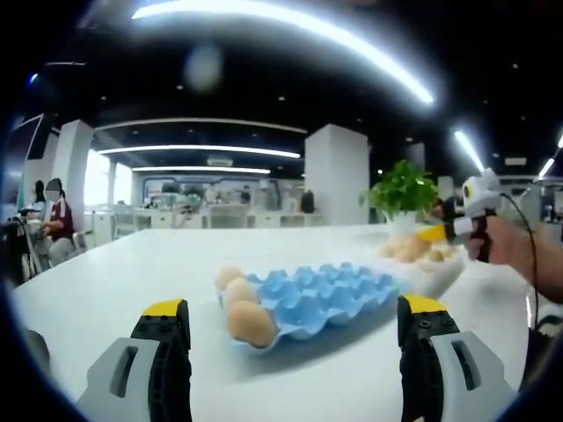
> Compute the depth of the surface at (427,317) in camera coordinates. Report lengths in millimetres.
64 millimetres
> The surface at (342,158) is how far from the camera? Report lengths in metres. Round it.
3.48 metres
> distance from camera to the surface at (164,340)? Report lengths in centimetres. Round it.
6 centimetres
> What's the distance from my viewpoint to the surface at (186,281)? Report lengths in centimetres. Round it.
29 centimetres
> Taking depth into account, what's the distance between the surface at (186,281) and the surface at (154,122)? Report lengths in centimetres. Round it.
426 centimetres
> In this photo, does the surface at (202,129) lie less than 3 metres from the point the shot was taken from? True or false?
False
